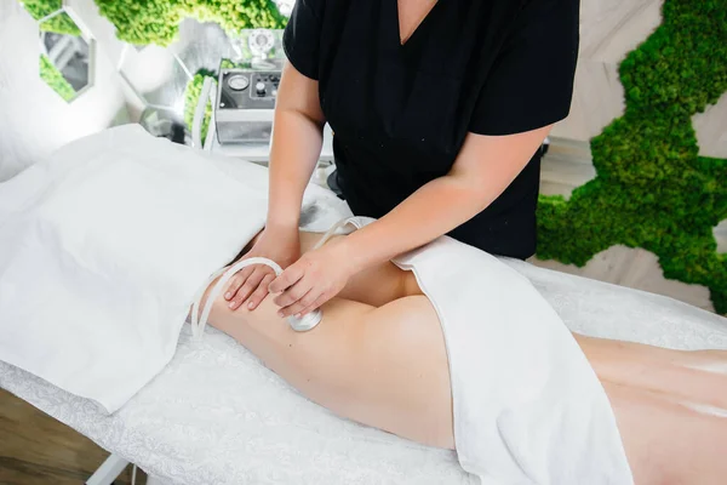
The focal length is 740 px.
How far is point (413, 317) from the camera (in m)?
1.503
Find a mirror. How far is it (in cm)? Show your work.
Location: (66, 56)
Edges: (57, 11), (73, 100)
Span in pixels = √((73 - 57)² + (100 - 11)²) = 90 px
Real span ≈ 31.0 cm
Depth = focal length × real span / span in pixels = 740 × 31.0 / 90 = 254.9 cm
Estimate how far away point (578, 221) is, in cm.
246.6
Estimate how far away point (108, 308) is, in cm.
166.0
